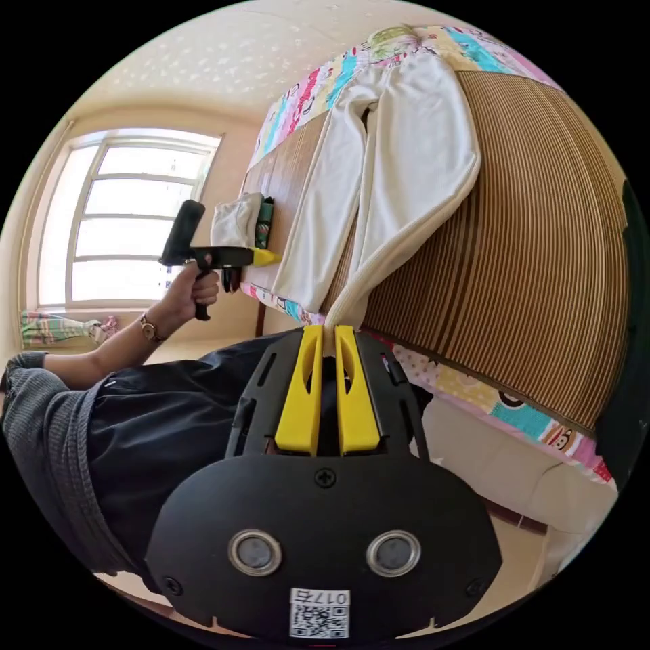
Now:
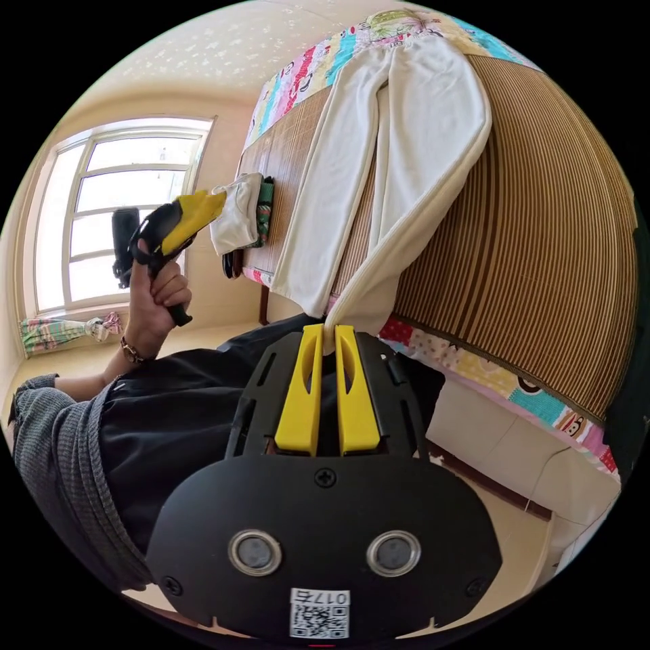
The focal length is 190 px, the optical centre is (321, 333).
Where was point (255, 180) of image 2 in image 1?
[256, 200]
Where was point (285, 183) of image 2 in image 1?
[283, 204]
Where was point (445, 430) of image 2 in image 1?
[438, 449]
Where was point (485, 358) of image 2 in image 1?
[464, 373]
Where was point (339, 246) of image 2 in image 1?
[328, 266]
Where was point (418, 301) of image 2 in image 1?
[398, 318]
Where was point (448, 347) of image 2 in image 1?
[428, 362]
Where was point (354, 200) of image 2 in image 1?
[343, 222]
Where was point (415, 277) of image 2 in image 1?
[396, 295]
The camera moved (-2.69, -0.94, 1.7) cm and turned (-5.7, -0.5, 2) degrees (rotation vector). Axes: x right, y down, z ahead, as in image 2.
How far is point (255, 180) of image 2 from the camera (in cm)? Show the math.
In image 1: (256, 200)
Lens distortion: too large to triangulate
Depth by eye ≈ 52.8 cm
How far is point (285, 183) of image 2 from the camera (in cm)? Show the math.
In image 1: (283, 204)
Lens distortion: too large to triangulate
Depth by eye ≈ 53.4 cm
